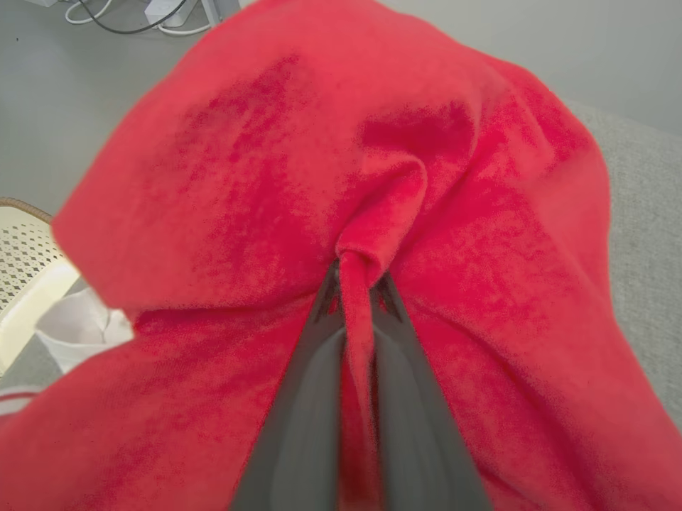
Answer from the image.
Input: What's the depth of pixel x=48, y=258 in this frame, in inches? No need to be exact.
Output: about 22 inches
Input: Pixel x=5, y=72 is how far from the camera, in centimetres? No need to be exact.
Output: about 96 centimetres
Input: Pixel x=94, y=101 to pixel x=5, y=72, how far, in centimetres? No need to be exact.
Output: about 37 centimetres
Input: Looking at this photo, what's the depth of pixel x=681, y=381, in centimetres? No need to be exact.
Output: about 13 centimetres
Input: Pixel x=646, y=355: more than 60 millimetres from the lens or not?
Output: yes
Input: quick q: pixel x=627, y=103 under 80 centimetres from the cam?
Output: yes
